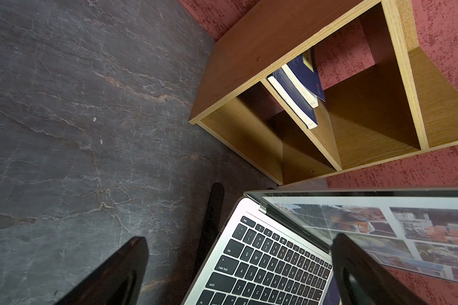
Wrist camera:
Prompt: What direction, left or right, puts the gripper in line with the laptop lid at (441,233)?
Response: Right

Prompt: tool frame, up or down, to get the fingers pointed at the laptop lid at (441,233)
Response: Down

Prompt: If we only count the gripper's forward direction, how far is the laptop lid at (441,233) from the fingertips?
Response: Approximately 62 mm

